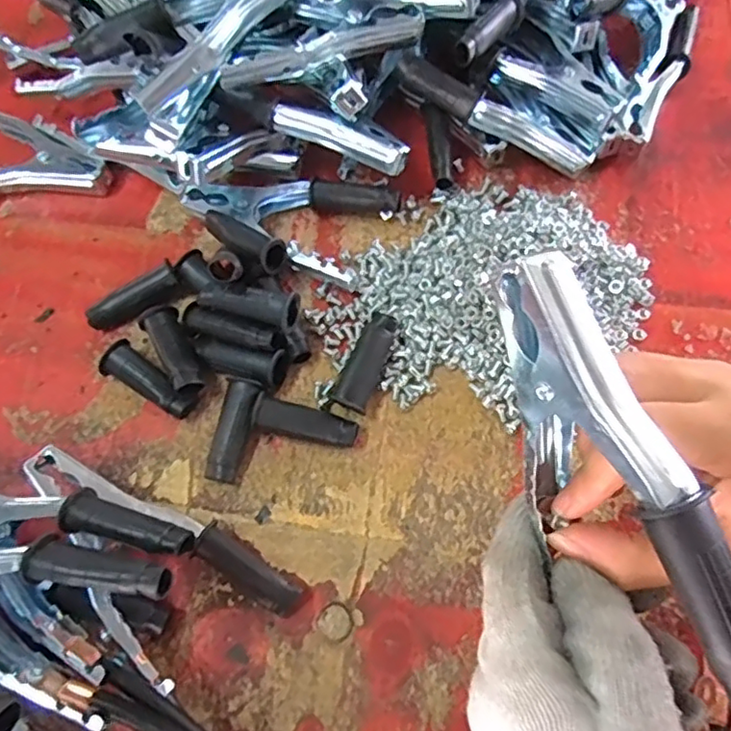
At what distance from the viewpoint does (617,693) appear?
19.1 centimetres

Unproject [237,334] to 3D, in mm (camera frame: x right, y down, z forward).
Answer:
(-79, -19, 374)

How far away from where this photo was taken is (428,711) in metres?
0.306

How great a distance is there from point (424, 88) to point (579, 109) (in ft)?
0.355

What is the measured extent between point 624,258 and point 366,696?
0.306 metres

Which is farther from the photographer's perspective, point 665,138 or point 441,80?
point 665,138

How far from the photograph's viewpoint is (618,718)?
0.188 metres

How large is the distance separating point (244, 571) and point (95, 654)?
3.01 inches

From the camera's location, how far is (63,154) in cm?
44.4

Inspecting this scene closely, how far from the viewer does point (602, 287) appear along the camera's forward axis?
389 millimetres

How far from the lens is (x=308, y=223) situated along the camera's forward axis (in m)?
0.432

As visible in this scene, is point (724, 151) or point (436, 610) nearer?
point (436, 610)

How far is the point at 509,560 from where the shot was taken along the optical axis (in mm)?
224

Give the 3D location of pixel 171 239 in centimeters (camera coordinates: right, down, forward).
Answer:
(-13.6, -8.8, 42.9)

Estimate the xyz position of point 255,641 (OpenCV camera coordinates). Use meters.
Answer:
(-0.058, 0.146, 0.323)

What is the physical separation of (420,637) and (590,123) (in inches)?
13.75

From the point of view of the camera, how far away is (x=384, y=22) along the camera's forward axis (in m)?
0.396

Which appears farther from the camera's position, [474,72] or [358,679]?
[474,72]

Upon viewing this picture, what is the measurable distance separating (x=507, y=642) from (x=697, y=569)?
69 mm

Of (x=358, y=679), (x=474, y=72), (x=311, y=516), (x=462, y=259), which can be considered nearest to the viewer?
(x=358, y=679)

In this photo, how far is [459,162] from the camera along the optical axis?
0.445 meters

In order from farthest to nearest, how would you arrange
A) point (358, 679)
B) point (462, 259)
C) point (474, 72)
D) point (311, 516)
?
point (474, 72) > point (462, 259) > point (311, 516) > point (358, 679)

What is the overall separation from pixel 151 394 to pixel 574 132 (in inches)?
13.35
